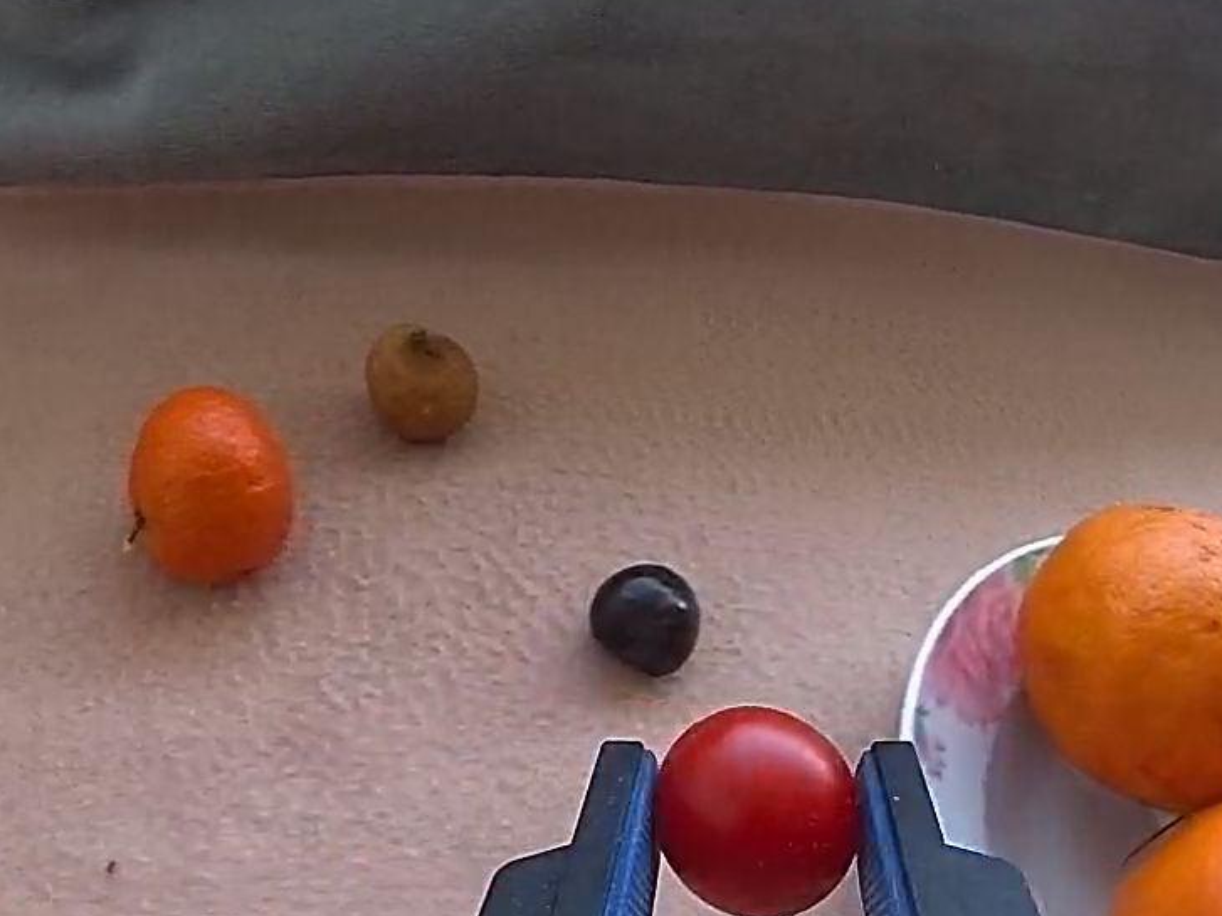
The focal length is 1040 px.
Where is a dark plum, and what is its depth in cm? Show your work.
Pixel: (646, 615)
Endpoints: (599, 588), (696, 646)
Size in pixels = √((696 − 599)² + (646 − 588)²) = 113 px
Real size ≈ 2.4 cm
Distance from the camera = focal length × real size / size in pixels = 1040 × 2.4 / 113 = 22.1 cm
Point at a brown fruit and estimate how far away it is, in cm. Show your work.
Pixel: (422, 384)
Endpoints: (422, 328), (422, 444)
Size in pixels = 444 − 328 = 116 px
Real size ≈ 2.8 cm
Distance from the camera = focal length × real size / size in pixels = 1040 × 2.8 / 116 = 25.1 cm
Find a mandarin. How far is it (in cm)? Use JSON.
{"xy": [209, 484], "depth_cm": 18.5}
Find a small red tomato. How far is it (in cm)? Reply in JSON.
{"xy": [755, 812], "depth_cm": 11.0}
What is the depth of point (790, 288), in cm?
33.9
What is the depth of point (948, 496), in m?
0.29
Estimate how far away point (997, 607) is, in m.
0.23
